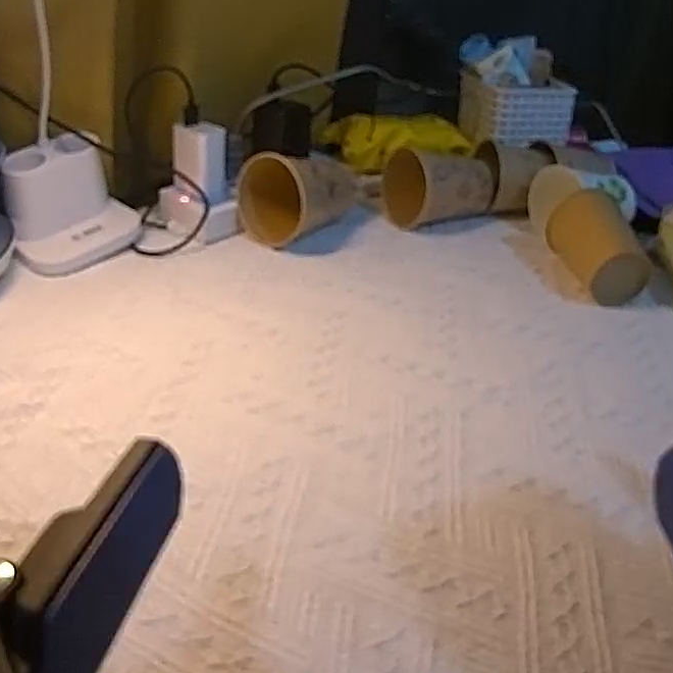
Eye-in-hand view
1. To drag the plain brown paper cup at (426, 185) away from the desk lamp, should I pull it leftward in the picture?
No
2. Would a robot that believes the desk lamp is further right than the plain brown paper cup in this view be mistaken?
Yes
